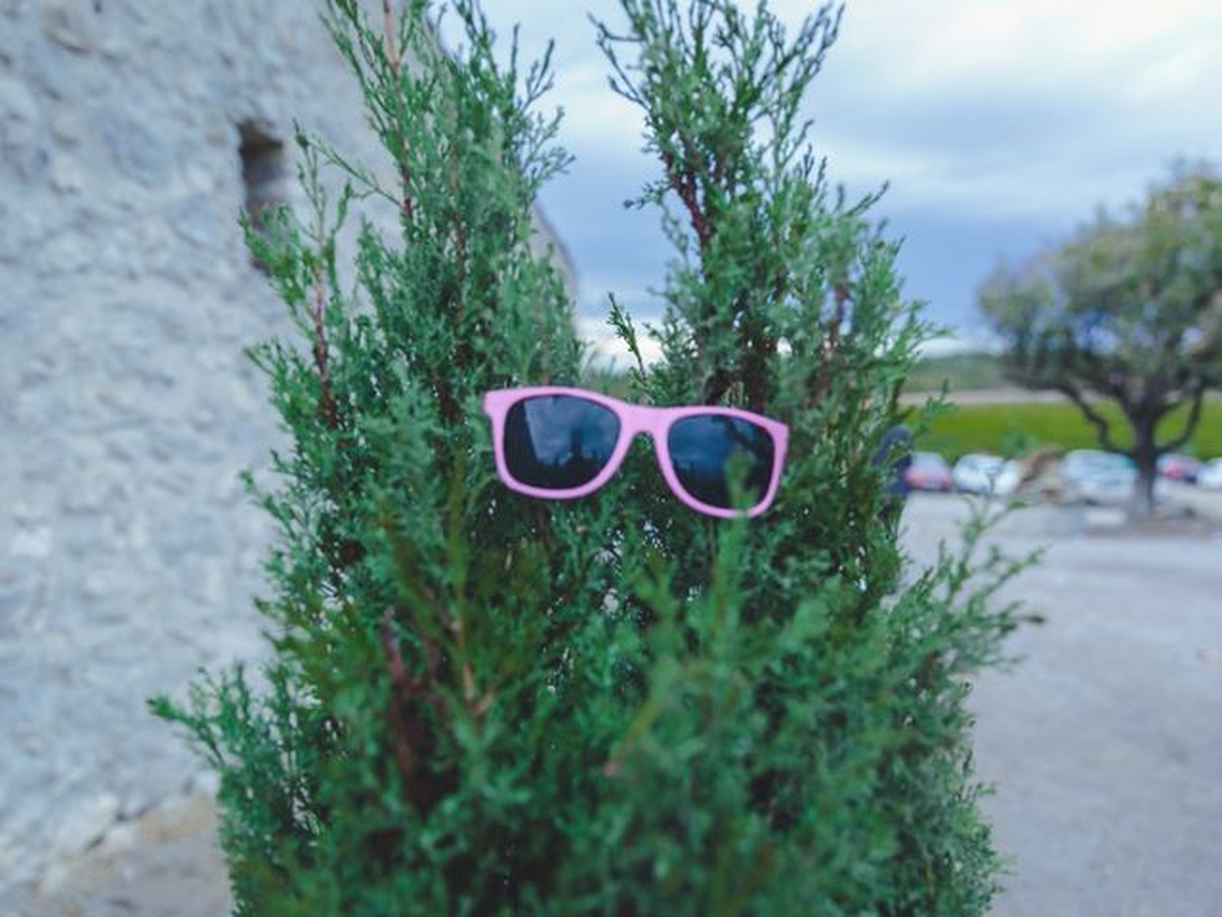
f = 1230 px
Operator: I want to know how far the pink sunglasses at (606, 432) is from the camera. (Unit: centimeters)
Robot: 59.7 cm
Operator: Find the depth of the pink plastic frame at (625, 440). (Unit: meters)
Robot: 0.593 m
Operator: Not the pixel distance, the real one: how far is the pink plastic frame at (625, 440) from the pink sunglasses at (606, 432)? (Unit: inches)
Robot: 0.4 in
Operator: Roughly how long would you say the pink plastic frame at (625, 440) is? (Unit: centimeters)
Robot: 13.9 cm
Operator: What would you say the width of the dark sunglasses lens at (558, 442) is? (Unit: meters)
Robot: 0.055 m
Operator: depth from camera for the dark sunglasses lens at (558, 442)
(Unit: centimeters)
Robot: 59.4 cm
